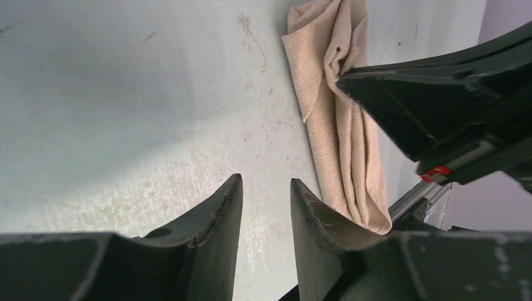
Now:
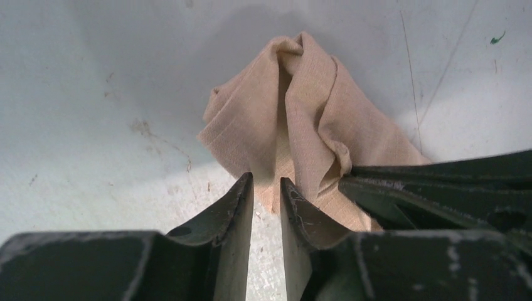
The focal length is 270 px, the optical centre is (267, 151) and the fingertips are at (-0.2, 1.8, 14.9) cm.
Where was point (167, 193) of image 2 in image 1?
[245, 87]
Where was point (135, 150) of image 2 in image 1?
[235, 40]
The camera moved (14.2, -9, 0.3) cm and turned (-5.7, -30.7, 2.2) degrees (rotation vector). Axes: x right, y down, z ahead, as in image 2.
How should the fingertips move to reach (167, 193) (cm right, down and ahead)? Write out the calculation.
In image 1: (245, 87)
Lens distortion: small
Corrected for the turn = (245, 87) rotated by (5.7, 30.7, -2.2) degrees = (397, 46)
Shift in x = 397 - 167 = 230 px
Pixels from centre = 397 - 267 = 130 px
Depth = (focal length * move right - pixels from centre * move ahead) / shift = (270 * 14.2 - 130 * 0.3) / 230 = (3834 - 39) / 230 = 3795 / 230 = 16.5 cm
Right of the camera = (x - centre x) * depth / focal length = (167 - 267) * 16.5 / 270 = -6.1 cm
Down from the camera = (y - centre y) * depth / focal length = (193 - 151) * 16.5 / 270 = 2.6 cm
Offset = (right, down, depth) - fingertips = (-6.1, 2.6, 16.5) - (-0.2, 1.8, 14.9) = (-5.9, 0.8, 1.6) cm
Is that point where the fingertips would close? no
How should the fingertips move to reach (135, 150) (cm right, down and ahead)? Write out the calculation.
In image 1: (235, 40)
Lens distortion: small
Corrected for the turn = (235, 40) rotated by (5.7, 30.7, -2.2) degrees = (384, -6)
Shift in x = 384 - 135 = 249 px
Pixels from centre = 384 - 267 = 117 px
Depth = (focal length * move right - pixels from centre * move ahead) / shift = (270 * 14.2 - 117 * 0.3) / 249 = (3834 - 35.1) / 249 = 3798.9 / 249 = 15.3 cm
Right of the camera = (x - centre x) * depth / focal length = (135 - 267) * 15.3 / 270 = -7.5 cm
Down from the camera = (y - centre y) * depth / focal length = (150 - 151) * 15.3 / 270 = -0.1 cm
Offset = (right, down, depth) - fingertips = (-7.5, -0.1, 15.3) - (-0.2, 1.8, 14.9) = (-7.3, -1.9, 0.4) cm
Is that point where the fingertips would close? no
